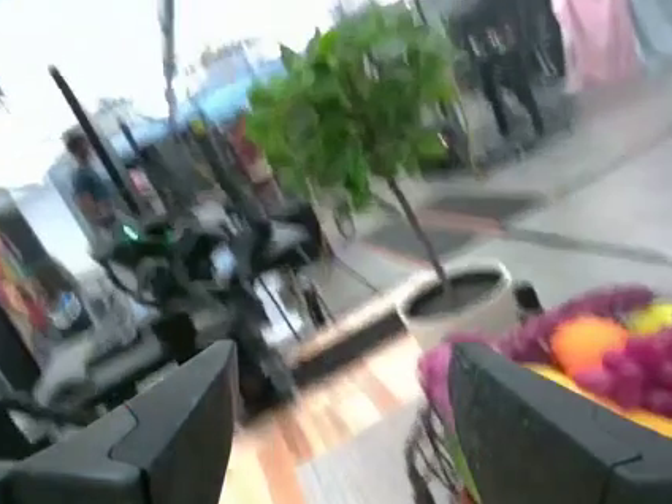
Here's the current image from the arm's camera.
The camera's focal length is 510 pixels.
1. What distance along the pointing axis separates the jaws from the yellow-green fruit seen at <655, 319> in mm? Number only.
269
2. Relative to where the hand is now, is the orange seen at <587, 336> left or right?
right
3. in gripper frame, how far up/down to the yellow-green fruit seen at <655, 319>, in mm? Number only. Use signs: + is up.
-119
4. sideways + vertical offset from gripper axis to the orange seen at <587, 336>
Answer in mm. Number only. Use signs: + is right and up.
(231, -138)
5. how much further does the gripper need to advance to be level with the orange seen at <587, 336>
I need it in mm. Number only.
276
